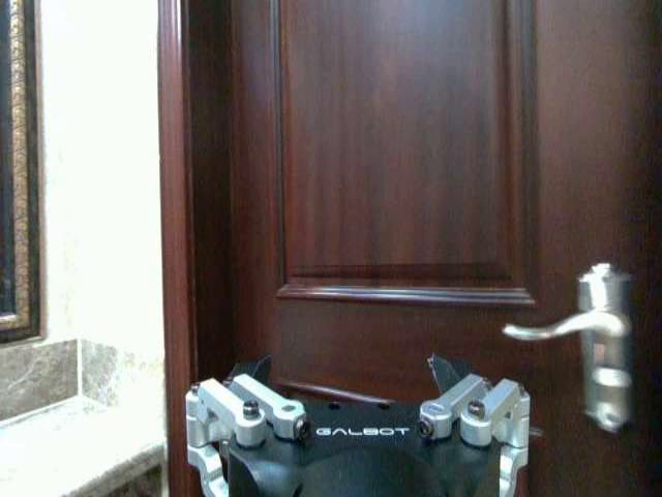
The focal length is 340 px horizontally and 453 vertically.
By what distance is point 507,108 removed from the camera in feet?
1.498

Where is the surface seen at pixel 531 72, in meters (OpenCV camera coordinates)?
(0.260, -0.177, 0.441)

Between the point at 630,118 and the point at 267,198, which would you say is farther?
the point at 267,198

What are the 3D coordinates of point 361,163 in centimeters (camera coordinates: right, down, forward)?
(4.6, -11.3, 56.8)

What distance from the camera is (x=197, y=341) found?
25.11 inches

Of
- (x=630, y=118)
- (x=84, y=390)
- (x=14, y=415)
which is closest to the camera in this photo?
(x=630, y=118)

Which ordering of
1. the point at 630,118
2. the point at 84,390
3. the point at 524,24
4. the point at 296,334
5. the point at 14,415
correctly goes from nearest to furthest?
the point at 630,118 < the point at 524,24 < the point at 296,334 < the point at 14,415 < the point at 84,390

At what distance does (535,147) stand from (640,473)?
12.29 inches

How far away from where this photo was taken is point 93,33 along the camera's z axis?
85.3 centimetres

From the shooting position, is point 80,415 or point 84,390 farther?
point 84,390

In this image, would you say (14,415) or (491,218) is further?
(14,415)

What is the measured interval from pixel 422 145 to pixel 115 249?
715 mm

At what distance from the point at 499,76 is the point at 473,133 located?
0.210ft

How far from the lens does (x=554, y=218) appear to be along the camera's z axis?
0.430 meters

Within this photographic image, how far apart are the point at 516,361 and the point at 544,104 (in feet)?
0.845

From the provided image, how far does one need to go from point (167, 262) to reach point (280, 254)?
8.61 inches

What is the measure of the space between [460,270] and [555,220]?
0.128 m

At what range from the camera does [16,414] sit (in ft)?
2.413

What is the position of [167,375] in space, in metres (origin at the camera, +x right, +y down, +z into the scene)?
(-0.326, 0.180, 0.651)

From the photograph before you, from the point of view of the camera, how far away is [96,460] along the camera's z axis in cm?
59.3

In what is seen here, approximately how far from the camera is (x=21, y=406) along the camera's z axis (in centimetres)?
74.3

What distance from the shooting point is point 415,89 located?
0.521 meters

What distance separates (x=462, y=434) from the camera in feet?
0.421
